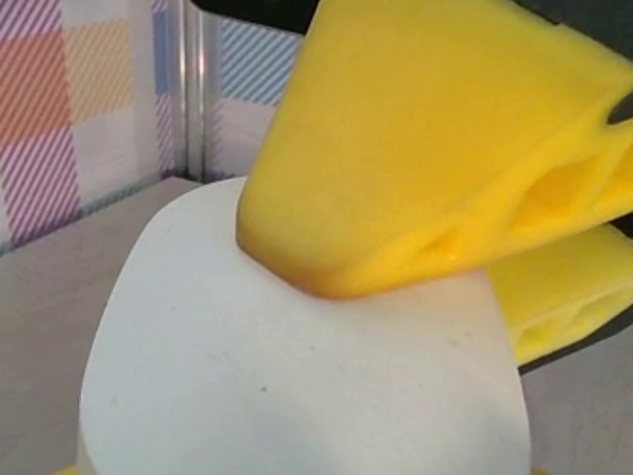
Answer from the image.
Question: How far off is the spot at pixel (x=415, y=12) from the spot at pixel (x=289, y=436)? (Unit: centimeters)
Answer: 4.4 centimeters

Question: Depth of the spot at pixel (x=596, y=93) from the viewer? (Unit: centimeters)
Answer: 6.9 centimeters

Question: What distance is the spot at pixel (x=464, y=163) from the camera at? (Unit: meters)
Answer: 0.072 meters

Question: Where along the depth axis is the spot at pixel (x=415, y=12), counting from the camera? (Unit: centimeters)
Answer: 7.6 centimeters

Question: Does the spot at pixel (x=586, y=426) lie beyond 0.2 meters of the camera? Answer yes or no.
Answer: Yes

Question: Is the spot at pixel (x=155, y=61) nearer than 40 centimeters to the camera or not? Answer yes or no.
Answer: No

